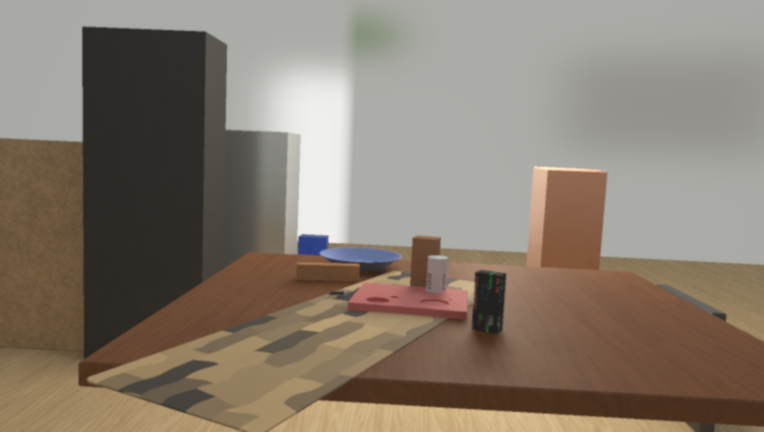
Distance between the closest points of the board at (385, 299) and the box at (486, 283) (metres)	0.026
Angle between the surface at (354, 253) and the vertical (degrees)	57
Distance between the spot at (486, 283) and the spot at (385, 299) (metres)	0.181
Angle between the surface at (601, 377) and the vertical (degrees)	90
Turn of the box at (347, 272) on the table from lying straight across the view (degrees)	6
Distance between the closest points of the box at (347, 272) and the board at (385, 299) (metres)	0.065
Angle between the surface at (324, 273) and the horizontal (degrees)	90
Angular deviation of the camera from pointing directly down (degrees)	84
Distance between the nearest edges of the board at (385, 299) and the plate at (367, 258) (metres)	0.119
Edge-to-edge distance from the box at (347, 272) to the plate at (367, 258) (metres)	0.034
